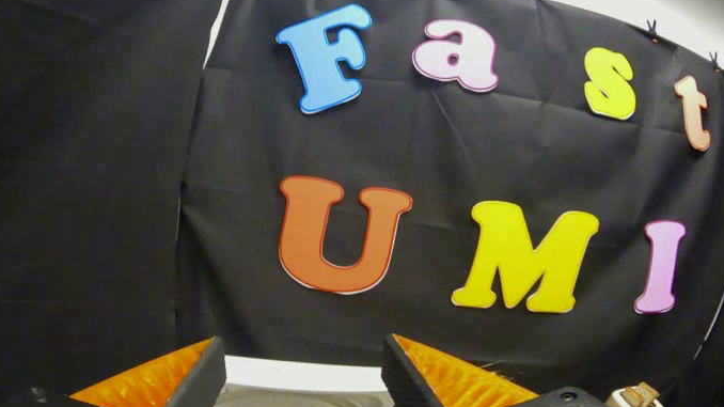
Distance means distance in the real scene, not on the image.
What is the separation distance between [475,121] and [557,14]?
19.23 inches

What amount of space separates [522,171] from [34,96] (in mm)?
1038

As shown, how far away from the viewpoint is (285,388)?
0.26 m

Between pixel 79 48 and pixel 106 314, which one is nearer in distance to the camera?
pixel 79 48

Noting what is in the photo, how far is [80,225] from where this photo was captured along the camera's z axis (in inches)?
20.72

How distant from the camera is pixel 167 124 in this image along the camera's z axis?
69.2 centimetres

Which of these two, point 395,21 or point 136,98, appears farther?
point 395,21

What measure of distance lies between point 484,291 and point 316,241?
40.5 centimetres

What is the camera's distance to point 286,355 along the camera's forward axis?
731mm

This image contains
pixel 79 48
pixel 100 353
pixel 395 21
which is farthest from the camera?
pixel 395 21

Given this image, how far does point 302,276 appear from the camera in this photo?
0.76 m

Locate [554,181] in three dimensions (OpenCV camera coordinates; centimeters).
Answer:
(44.6, -5.3, 69.3)

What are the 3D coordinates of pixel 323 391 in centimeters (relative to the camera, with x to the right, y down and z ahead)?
(-2.9, 19.4, 26.4)

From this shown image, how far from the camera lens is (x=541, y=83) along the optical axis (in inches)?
27.81

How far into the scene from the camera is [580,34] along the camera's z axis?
2.241ft

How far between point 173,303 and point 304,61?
79.0 centimetres

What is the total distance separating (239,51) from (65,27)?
48.4cm

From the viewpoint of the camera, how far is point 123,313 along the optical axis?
616 mm

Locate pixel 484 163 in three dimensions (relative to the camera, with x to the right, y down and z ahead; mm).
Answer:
(274, -96, 721)

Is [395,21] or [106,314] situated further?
[395,21]

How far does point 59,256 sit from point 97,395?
26.27 inches

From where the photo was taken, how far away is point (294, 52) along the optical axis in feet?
2.60

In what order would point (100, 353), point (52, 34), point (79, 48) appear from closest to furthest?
point (52, 34)
point (79, 48)
point (100, 353)
